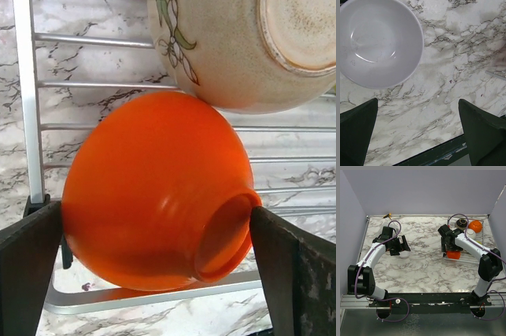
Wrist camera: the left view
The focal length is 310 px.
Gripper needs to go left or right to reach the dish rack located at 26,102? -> left
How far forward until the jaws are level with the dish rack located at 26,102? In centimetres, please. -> 3.8 centimetres
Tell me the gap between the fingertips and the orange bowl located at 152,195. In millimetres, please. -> 30 millimetres
